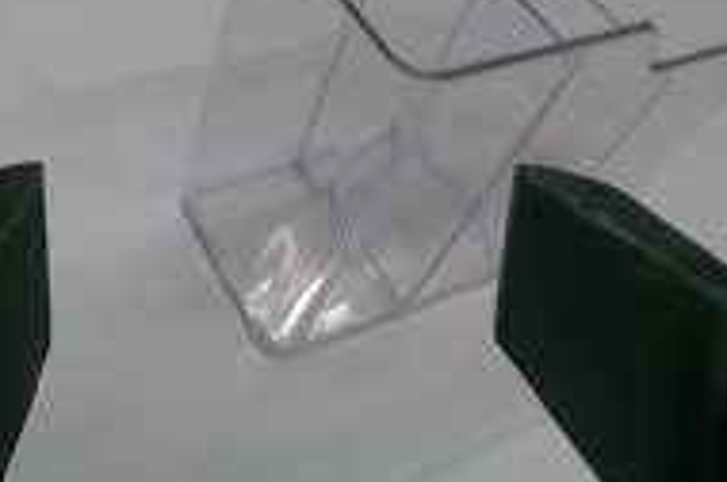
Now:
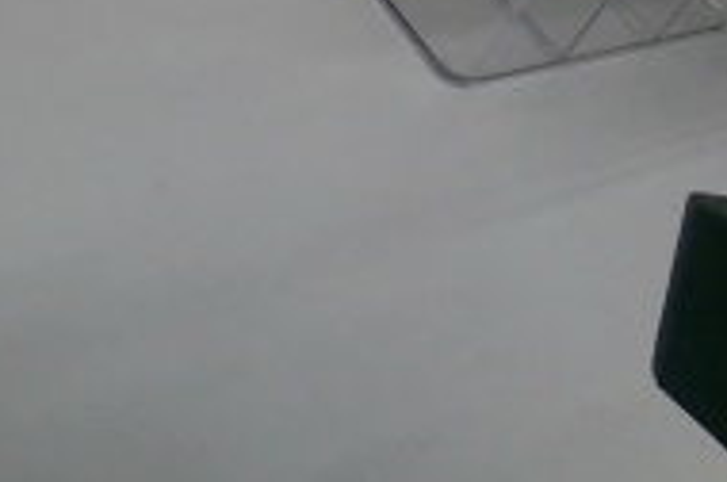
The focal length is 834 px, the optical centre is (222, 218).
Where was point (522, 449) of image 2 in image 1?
out of view
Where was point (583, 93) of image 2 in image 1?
[429, 344]
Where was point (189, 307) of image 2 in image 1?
out of view
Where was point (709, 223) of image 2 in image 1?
on the gripper
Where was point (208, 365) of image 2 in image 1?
out of view
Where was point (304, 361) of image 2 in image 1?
out of view
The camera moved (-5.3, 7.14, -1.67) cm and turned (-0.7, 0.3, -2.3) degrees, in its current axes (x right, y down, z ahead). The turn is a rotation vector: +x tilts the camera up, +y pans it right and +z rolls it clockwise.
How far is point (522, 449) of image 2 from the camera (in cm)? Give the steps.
Same point in image 1: out of view, so can't triangulate
Estimated depth ~ 17.0 cm
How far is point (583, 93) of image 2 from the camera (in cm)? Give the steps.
Same point in image 1: (429, 344)
Lens distortion: small
Without the rotation = (429, 344) rotated by (0.7, -0.3, 2.3) degrees = (419, 342)
Shift in y = 342 - 93 = 249 px
Pixels from centre = 342 - 218 = 124 px
Depth = (focal length * move down - pixels from centre * move ahead) / shift = (834 * 7.14 - 124 * (-1.67)) / 249 = (5954.76 - (-207.08)) / 249 = 6161.84 / 249 = 24.7 cm
